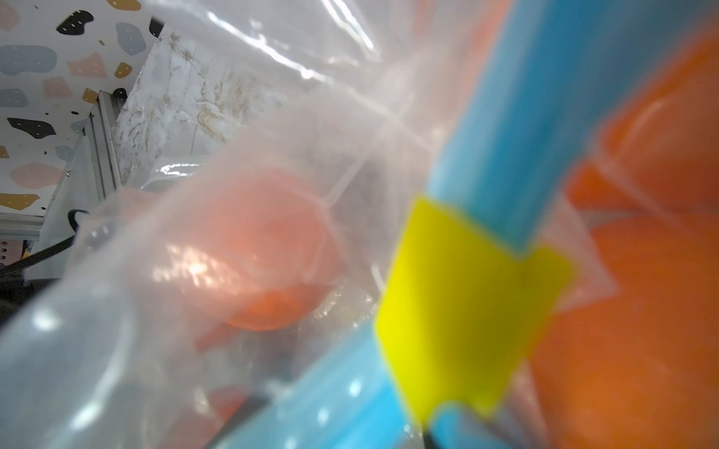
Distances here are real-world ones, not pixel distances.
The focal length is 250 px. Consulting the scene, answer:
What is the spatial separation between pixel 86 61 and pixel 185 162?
29.2 centimetres

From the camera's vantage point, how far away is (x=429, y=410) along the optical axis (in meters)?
0.076

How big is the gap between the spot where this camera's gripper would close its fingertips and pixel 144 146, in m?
0.345

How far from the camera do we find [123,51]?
0.369 meters

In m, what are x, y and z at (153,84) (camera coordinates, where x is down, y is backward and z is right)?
(-0.155, -0.302, -0.241)

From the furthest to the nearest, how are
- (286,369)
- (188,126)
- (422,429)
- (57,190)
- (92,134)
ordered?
(57,190), (92,134), (188,126), (286,369), (422,429)

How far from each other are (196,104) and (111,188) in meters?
0.195

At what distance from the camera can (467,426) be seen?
2.51 inches

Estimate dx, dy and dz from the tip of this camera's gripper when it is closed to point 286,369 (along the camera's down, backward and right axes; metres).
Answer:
(0.038, -0.068, -0.044)

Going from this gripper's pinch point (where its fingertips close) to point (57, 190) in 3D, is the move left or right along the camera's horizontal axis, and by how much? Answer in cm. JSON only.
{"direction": "left", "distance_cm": 51.7}

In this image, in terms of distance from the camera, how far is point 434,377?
2.99 inches

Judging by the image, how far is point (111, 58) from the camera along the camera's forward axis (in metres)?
0.369

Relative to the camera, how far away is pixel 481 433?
6.3cm

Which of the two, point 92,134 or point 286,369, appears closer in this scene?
point 286,369

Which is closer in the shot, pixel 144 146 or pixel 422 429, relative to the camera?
pixel 422 429

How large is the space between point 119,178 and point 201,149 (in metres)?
0.181

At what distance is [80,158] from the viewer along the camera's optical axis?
0.401 metres

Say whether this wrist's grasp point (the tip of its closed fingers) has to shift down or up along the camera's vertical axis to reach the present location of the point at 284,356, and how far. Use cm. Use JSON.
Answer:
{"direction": "down", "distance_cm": 3.1}

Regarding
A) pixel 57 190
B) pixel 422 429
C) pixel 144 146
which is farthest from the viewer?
pixel 57 190

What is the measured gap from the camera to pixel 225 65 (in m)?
0.229

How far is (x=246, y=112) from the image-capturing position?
0.207m

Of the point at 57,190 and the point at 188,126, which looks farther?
the point at 57,190

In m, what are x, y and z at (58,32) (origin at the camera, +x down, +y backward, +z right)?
(-0.230, -0.326, -0.383)

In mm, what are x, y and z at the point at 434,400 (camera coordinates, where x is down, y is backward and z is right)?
(48, -72, 23)

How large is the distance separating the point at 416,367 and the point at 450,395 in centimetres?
1.2

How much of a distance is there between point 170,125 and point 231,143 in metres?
0.120

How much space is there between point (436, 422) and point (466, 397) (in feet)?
0.041
